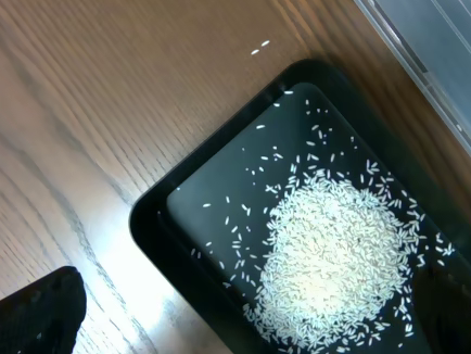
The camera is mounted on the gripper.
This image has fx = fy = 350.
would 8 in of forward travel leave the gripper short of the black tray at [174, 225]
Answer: no
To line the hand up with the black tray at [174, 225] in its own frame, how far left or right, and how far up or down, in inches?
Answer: left 2.3 in / down 4.1 in
